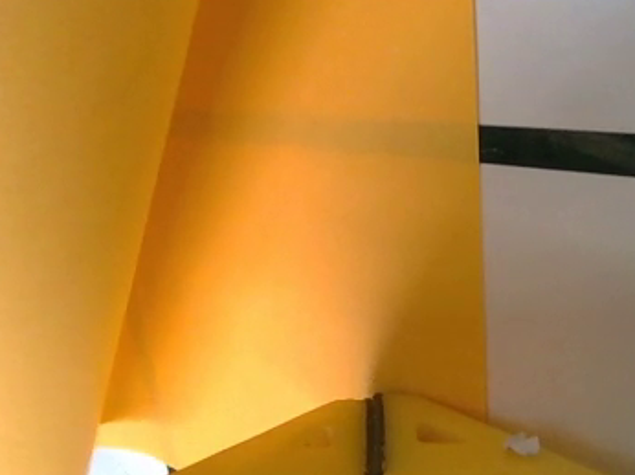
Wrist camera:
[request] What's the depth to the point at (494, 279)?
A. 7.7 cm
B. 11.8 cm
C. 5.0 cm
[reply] A.
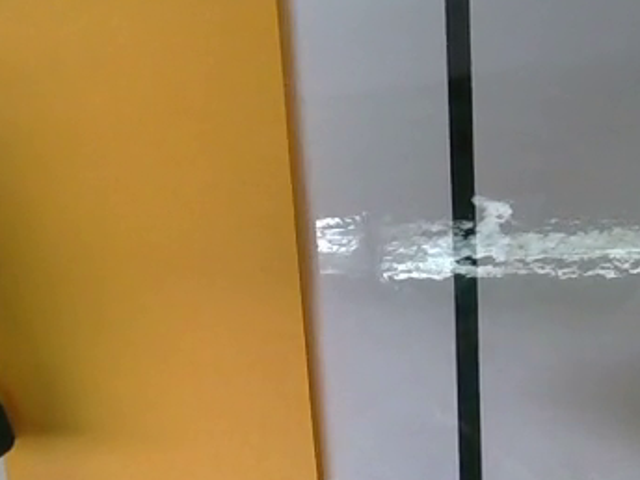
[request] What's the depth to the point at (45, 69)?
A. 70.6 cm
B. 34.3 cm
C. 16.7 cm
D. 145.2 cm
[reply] C.
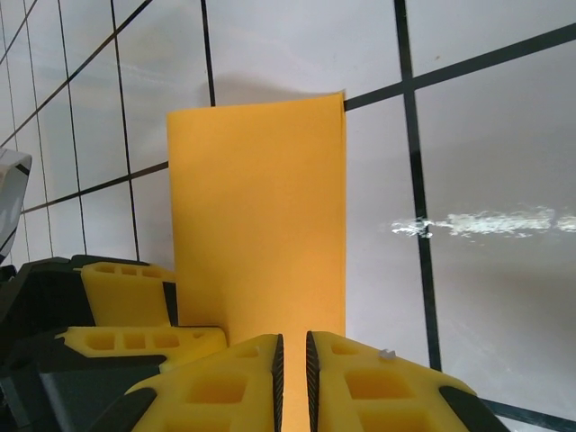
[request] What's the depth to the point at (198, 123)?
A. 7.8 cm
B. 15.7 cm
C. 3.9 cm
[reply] B.
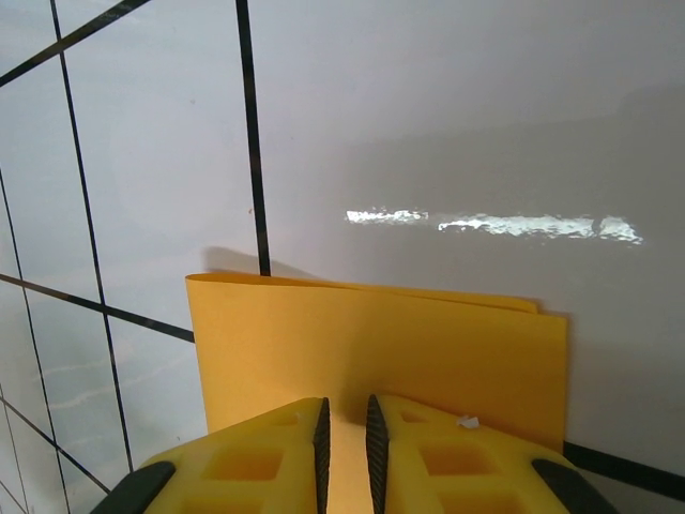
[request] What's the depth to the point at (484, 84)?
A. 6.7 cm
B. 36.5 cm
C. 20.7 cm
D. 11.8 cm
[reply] A.
